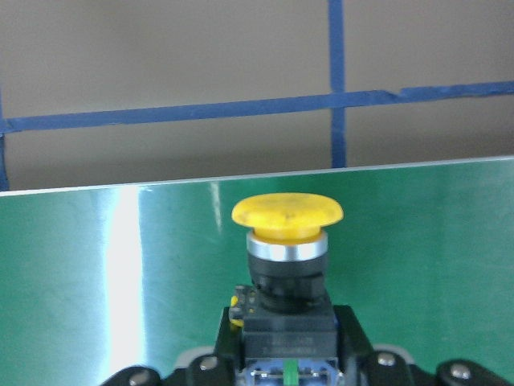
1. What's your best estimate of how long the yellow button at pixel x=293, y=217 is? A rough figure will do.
About 42 millimeters
